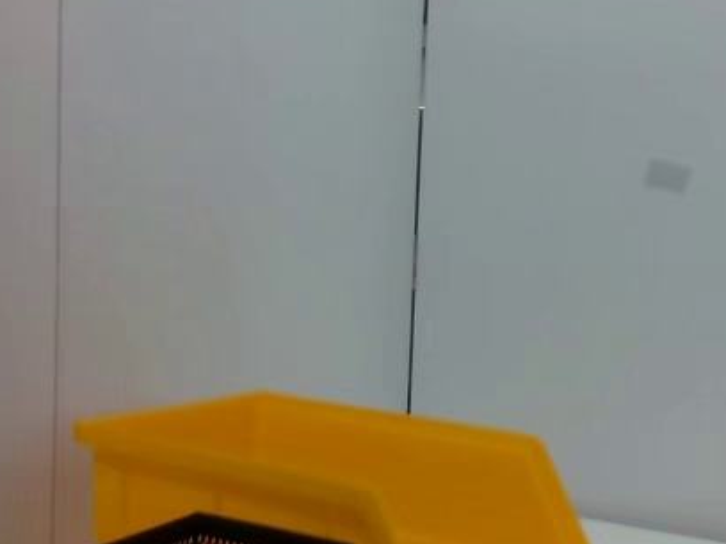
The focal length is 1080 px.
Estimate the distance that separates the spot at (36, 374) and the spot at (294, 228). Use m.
My estimate is 0.251 metres.
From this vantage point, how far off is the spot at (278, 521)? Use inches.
17.8 inches from the camera.
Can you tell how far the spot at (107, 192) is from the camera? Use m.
It's 0.597 metres away.
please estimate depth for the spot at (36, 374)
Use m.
Its depth is about 0.557 metres.
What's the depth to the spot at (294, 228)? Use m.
Its depth is about 0.759 metres.
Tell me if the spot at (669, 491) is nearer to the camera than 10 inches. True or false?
false
